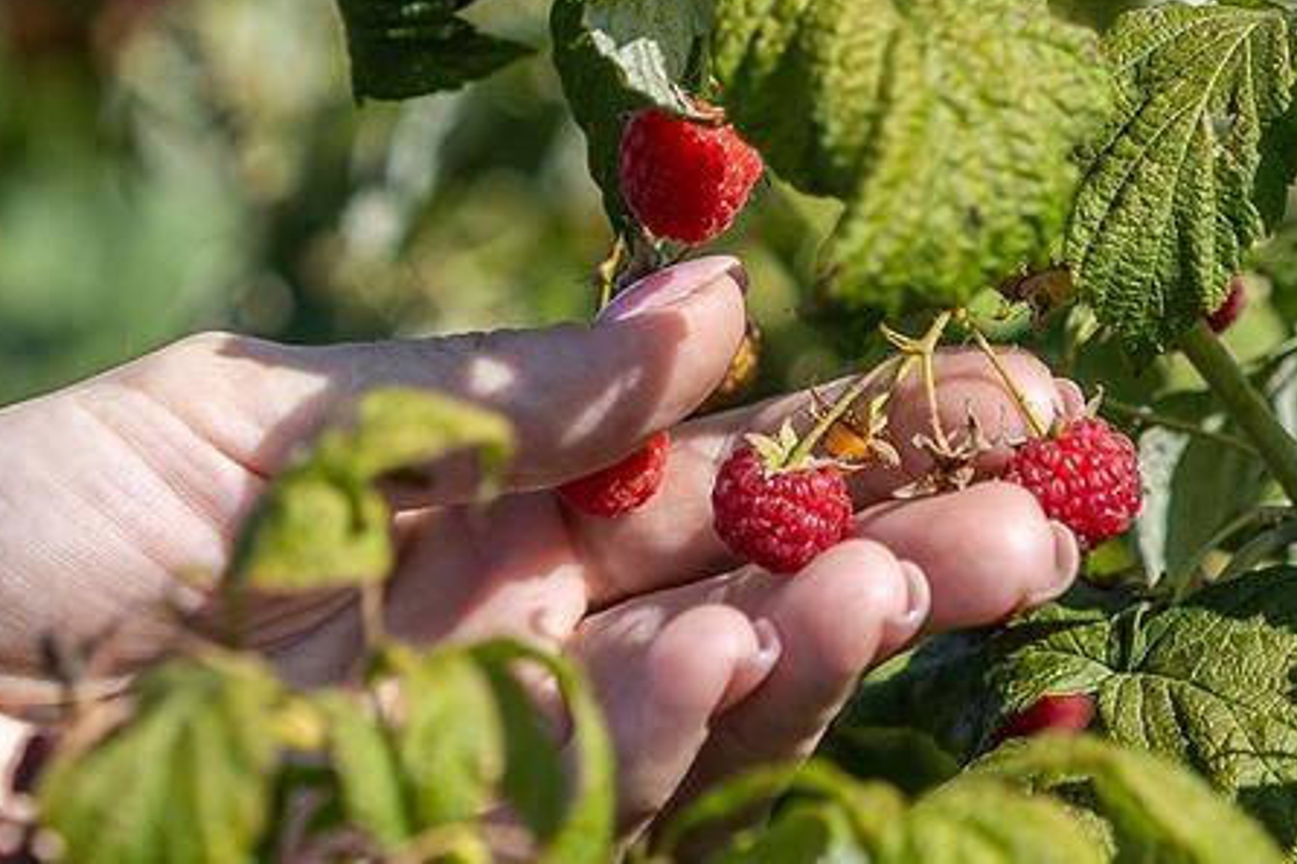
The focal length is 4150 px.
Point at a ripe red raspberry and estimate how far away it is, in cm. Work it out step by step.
Position in the image: (684, 176)
Opposite edges: (623, 149), (748, 199)
Span in the image = sqrt((748 - 623)^2 + (199 - 149)^2) = 135 px
Real span: about 1.7 cm
Depth = focal length * real span / span in the image = 4150 * 1.7 / 135 = 52.3 cm
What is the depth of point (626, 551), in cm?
59.6
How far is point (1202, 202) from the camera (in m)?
0.513
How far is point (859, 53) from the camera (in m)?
0.463
